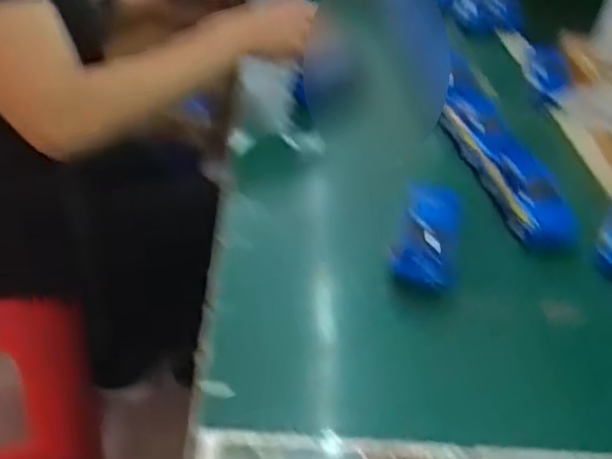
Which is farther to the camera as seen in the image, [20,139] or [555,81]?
[555,81]

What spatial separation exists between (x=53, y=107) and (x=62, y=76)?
0.196 feet

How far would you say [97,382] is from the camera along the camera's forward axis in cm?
113.3

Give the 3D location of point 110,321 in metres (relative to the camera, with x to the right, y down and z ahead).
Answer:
(-0.284, 0.133, 1.069)

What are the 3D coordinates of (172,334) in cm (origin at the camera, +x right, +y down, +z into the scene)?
(-20.0, 15.8, 110.3)

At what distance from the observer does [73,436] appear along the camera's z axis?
1.191 m

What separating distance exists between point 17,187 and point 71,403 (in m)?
0.413

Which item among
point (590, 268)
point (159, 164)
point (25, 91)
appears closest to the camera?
point (590, 268)

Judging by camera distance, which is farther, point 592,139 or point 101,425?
point 101,425

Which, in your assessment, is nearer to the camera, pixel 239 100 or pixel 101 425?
pixel 239 100

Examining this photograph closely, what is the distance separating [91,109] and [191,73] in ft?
0.369

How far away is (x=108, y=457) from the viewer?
1215 mm

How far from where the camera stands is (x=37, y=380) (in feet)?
3.634

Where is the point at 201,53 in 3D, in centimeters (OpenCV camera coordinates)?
(-10.6, -17.7, 74.2)

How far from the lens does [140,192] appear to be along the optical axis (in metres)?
0.912

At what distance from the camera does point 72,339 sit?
3.485 ft

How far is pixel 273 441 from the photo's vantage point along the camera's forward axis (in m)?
0.450

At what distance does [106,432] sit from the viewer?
1.190m

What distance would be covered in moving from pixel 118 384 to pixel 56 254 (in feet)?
0.857

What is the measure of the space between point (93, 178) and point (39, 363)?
0.348 metres

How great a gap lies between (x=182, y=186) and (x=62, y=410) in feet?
1.534

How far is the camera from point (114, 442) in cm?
120.3

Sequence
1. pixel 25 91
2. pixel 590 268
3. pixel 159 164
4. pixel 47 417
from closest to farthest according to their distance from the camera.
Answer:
pixel 590 268 → pixel 25 91 → pixel 159 164 → pixel 47 417
